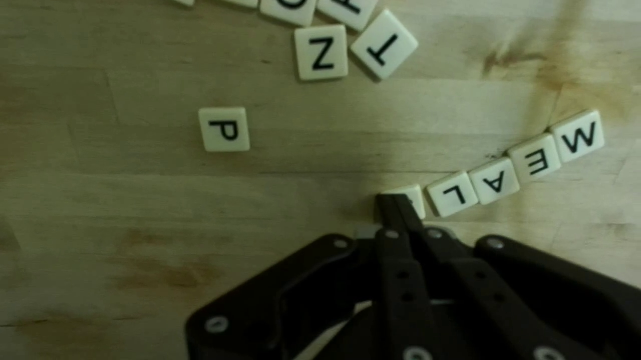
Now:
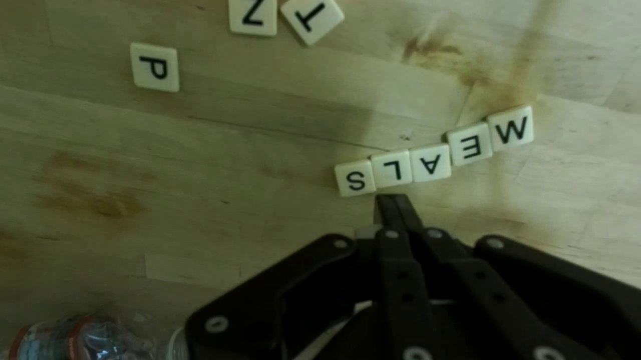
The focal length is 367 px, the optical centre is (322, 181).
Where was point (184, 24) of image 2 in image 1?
[250, 81]
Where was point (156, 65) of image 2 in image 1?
[226, 127]
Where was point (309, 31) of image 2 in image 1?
[383, 64]
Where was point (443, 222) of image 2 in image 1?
[539, 237]
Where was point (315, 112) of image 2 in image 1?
[392, 145]
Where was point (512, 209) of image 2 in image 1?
[614, 211]
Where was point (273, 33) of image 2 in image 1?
[345, 73]
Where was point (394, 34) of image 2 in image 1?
[471, 52]
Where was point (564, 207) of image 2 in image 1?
out of view
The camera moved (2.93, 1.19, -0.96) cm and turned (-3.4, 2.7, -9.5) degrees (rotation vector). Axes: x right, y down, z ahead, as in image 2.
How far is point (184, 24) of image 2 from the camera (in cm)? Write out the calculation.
Same point in image 1: (250, 81)
Lens distortion: small
Without the rotation = (250, 81) rotated by (3.4, -2.7, 9.5) degrees = (250, 44)
Disparity in x = 250 - 184 = 66 px
Pixels from centre = 250 - 322 = -72 px
Depth = (focal length * move right - pixels from centre * move ahead) / disparity = (367 * 2.93 - (-72) * (-0.96)) / 66 = (1075.31 - 69.12) / 66 = 1006.19 / 66 = 15.2 cm
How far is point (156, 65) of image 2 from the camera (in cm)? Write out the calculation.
Same point in image 1: (226, 127)
Lens distortion: small
Without the rotation = (226, 127) rotated by (3.4, -2.7, 9.5) degrees = (218, 87)
Disparity in x = 218 - 156 = 62 px
Pixels from centre = 218 - 322 = -104 px
Depth = (focal length * move right - pixels from centre * move ahead) / disparity = (367 * 2.93 - (-104) * (-0.96)) / 62 = (1075.31 - 99.84) / 62 = 975.47 / 62 = 15.7 cm
